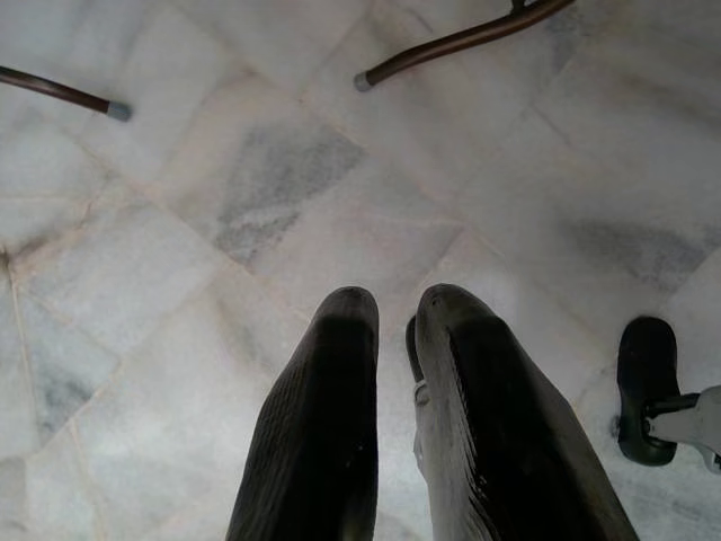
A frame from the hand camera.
Q: How much distance separates the camera from the floor at pixel (170, 225)?
A: Roughly 720mm
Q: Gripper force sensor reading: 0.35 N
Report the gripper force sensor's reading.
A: 0.35 N
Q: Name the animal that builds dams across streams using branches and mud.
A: The beaver
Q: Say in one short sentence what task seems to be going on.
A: The gripper is held over a bare stone floor, not grasping anything.
Q: Is the point at (70, 348) at less than 480mm from the camera? True or false?
A: False
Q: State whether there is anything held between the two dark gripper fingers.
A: No, nothing is held
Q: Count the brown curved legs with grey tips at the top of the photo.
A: Two
Q: Measure the straight-line distance from the point at (216, 470) to the floor at pixel (170, 225).
A: Roughly 386mm
